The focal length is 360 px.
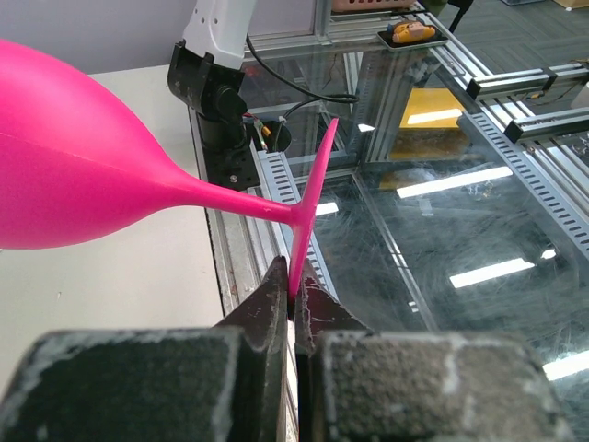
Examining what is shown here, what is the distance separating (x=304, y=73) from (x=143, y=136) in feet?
1.998

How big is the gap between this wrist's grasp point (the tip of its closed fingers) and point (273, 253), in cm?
30.0

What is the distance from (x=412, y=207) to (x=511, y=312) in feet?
0.575

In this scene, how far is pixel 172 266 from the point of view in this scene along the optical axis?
1.418 ft

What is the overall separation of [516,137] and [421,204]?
23.3 centimetres

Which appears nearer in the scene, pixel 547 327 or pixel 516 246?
pixel 547 327

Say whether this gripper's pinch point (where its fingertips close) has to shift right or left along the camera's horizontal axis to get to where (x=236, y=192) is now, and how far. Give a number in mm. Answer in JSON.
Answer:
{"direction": "left", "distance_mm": 20}

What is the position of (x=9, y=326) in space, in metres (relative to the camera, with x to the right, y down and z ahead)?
(-0.311, 0.113, 0.383)

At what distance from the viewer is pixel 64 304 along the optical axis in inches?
15.72

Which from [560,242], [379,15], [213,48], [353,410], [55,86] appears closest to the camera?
[353,410]

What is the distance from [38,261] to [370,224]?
0.416m

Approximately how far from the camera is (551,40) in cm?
250.8

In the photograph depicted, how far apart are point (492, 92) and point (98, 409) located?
76.9cm

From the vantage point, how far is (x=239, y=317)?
0.085 metres

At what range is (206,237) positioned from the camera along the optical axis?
1.503 feet

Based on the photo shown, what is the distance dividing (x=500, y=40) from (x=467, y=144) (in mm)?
2493

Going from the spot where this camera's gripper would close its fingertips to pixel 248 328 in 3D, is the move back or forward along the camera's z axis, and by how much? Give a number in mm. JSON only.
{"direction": "back", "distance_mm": 72}

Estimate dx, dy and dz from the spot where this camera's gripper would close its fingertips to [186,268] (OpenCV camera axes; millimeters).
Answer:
(-131, 38, 282)

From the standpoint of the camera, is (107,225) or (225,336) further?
(107,225)

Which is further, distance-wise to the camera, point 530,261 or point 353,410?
point 530,261

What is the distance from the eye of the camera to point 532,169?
552 millimetres

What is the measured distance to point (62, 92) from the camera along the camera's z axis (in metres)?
0.111

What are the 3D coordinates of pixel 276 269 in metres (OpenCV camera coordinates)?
(-0.007, 0.017, 0.127)

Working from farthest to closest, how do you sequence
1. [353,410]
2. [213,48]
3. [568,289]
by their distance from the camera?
[568,289] → [213,48] → [353,410]

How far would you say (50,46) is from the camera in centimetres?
64.8

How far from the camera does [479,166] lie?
1.811 ft

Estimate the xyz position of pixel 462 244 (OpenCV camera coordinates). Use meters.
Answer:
(0.216, 0.030, 0.465)
